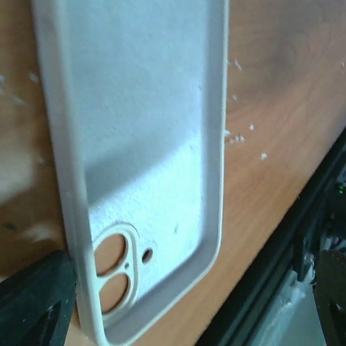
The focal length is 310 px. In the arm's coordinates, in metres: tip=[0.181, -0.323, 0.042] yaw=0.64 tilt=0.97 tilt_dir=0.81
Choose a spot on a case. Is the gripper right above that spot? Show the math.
Case: pixel (145, 106)
Spot straight below the gripper: (119, 236)
Error right in the picture ≈ 0.015 m
Error up in the picture ≈ 0.045 m
Picture right, in the arm's axes = (cos(yaw), sin(yaw)) = (cos(0.64), sin(0.64)) = (0.802, 0.597)
Picture up, in the arm's axes = (-sin(yaw), cos(yaw)) = (-0.597, 0.802)
Move = error right × picture right + error up × picture up = 0.015 × (0.802, 0.597) + 0.045 × (-0.597, 0.802) = (-0.015, 0.045) m
Goal = tip + move = (0.181, -0.323) + (-0.015, 0.045) = (0.166, -0.278) m
Length of the move = √((-0.015)² + 0.045²) = 0.047 m
Lined up (within 0.02 m)? 0.047 ≥ 0.02, so no
